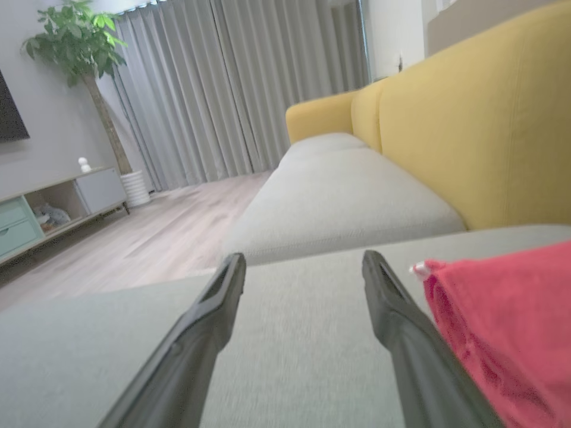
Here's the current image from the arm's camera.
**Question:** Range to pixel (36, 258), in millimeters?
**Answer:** 2198 millimeters.

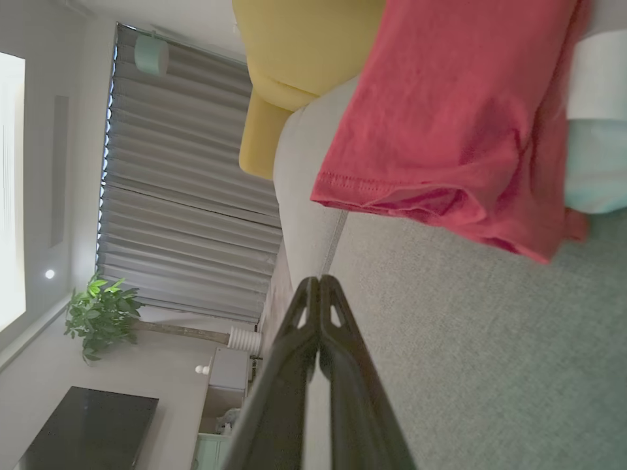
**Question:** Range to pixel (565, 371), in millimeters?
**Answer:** 115 millimeters.

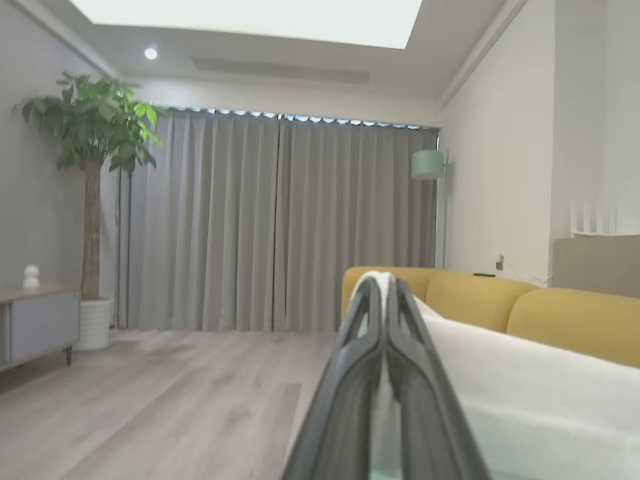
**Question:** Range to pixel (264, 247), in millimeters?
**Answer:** 3489 millimeters.

